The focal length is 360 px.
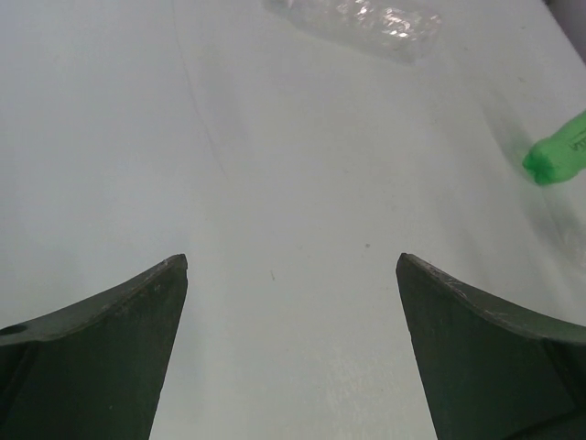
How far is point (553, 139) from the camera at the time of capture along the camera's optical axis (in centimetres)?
43.3

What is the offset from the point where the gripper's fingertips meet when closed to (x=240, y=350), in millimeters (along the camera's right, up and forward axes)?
(-45, -89, 149)

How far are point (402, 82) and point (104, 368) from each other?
0.49 metres

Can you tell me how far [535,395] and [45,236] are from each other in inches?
13.44

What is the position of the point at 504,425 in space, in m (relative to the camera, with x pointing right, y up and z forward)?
(0.045, -0.044, 0.076)

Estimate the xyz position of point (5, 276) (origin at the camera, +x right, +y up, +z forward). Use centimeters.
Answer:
(-22.6, -4.2, 27.6)

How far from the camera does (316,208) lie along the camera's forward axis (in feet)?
1.22

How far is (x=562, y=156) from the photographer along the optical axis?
423 millimetres

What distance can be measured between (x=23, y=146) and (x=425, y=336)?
1.206 feet

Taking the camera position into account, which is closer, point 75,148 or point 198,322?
point 198,322

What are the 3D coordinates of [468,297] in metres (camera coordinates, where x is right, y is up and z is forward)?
(0.049, -0.021, 0.102)

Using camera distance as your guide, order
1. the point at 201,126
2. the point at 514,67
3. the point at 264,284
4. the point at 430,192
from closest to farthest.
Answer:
the point at 264,284, the point at 201,126, the point at 430,192, the point at 514,67

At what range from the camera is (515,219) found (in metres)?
0.43

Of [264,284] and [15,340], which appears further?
[264,284]

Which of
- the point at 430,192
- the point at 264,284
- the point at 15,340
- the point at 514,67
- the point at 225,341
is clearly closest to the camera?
the point at 15,340

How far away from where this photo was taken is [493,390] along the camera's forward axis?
7.8 centimetres

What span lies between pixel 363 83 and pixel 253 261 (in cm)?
28.1

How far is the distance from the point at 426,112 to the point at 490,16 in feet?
0.96

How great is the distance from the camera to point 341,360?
31.6 centimetres

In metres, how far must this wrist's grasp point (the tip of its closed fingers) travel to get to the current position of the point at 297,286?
0.19

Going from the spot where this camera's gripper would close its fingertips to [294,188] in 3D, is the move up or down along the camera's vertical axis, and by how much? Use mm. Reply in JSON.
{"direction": "up", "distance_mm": 53}

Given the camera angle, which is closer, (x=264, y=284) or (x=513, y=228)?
(x=264, y=284)

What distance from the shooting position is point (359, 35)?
48.9 centimetres

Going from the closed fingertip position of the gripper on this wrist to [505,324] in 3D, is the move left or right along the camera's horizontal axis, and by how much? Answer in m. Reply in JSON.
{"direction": "right", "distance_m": 0.050}

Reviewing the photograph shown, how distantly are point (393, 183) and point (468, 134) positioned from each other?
0.15 m

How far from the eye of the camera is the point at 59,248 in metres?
0.29

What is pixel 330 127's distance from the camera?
0.42 metres
